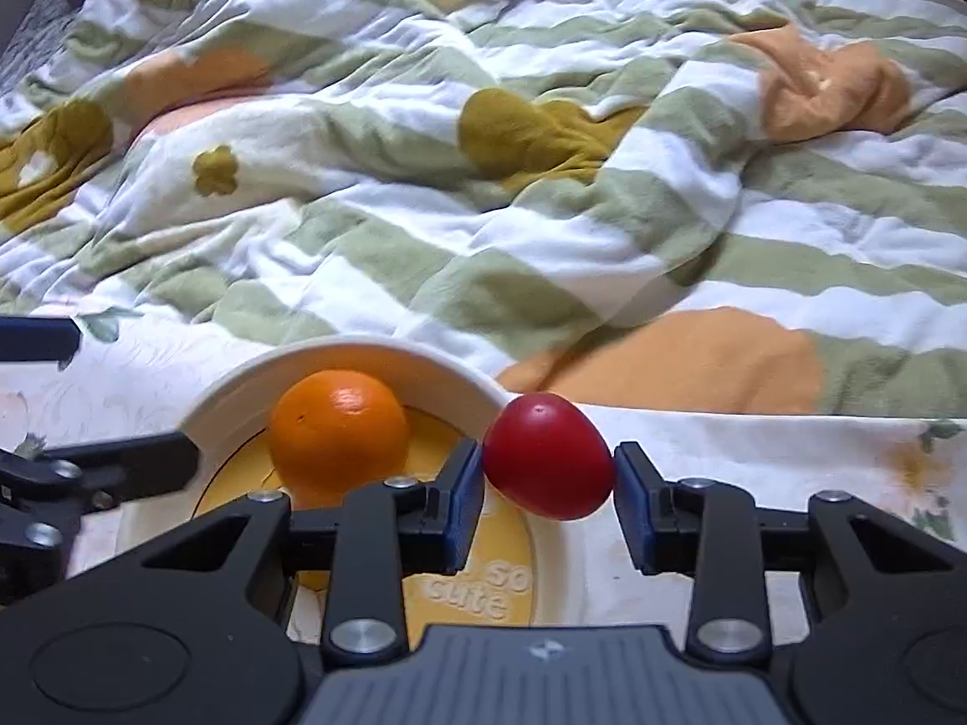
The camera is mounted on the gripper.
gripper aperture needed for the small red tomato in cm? 3.1
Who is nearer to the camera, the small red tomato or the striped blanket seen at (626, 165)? small red tomato
